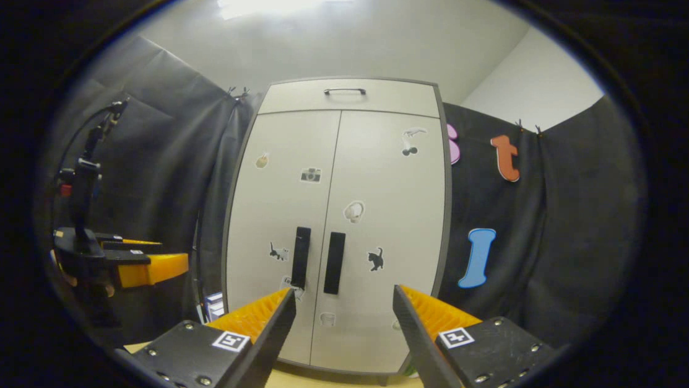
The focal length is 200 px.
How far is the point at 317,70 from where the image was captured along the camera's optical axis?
1573 mm

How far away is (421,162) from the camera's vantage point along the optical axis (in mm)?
428

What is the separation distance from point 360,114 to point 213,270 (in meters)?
0.991

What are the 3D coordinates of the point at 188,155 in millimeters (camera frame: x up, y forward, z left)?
(212, 667, 691)

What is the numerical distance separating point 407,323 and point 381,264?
30.1cm

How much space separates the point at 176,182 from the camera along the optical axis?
0.629m

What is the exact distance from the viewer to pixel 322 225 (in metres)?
0.419

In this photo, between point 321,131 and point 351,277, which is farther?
point 321,131

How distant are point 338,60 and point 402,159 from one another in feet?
5.464

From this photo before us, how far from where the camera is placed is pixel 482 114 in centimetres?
79.8

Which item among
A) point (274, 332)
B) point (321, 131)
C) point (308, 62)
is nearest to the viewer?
point (274, 332)

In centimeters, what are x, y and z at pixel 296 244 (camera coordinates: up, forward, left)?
(-12.3, 40.6, 10.5)

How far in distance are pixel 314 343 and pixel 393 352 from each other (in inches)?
7.94

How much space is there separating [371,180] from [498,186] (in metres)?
0.723

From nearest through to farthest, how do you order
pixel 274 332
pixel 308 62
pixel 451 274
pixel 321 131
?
pixel 274 332 < pixel 321 131 < pixel 451 274 < pixel 308 62

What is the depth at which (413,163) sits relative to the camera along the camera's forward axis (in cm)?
42.9

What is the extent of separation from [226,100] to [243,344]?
1.168 metres

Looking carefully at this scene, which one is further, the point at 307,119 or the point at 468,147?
the point at 468,147

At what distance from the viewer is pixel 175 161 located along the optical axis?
60.3 cm

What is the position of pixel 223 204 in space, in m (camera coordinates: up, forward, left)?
(-0.046, 0.821, 0.576)

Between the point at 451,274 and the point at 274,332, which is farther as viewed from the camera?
the point at 451,274

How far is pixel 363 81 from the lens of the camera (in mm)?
511

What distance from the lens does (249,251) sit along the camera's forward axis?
1.376 ft
